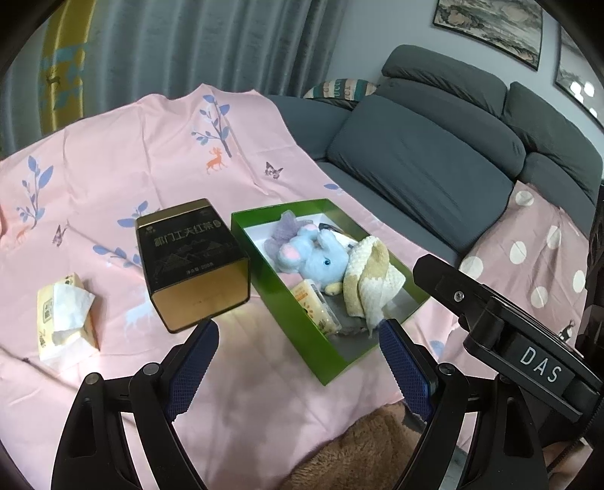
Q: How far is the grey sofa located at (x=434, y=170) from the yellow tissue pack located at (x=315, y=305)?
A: 24.8 in.
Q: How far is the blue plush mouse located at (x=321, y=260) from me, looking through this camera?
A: 11.8 in.
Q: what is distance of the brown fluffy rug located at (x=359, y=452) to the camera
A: 7.0 in.
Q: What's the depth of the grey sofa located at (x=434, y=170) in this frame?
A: 24.0 in.
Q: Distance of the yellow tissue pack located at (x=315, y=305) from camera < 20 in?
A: Yes.
